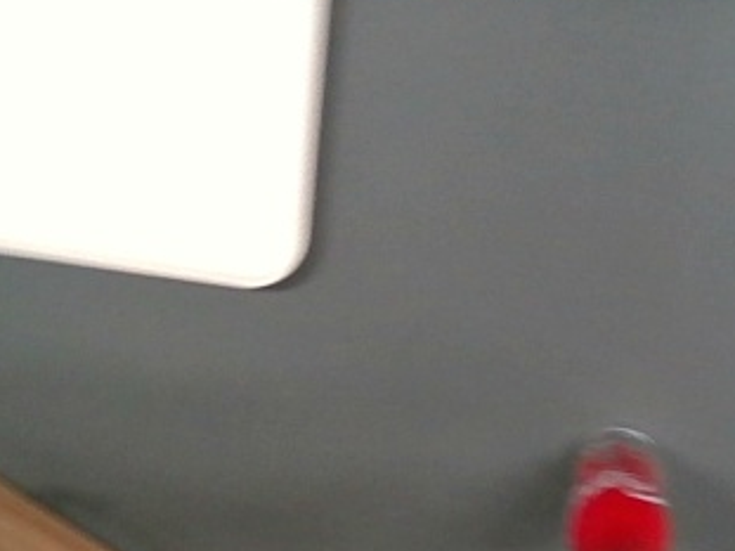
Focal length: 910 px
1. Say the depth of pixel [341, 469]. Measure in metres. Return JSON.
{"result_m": 0.605}
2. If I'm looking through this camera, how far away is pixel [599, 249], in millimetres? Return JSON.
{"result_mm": 551}
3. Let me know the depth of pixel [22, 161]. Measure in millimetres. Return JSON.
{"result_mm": 624}
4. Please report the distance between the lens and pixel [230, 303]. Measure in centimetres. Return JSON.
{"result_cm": 60.7}
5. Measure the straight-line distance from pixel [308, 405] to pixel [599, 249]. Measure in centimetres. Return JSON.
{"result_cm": 21.4}
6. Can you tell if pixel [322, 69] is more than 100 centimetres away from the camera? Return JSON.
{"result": false}
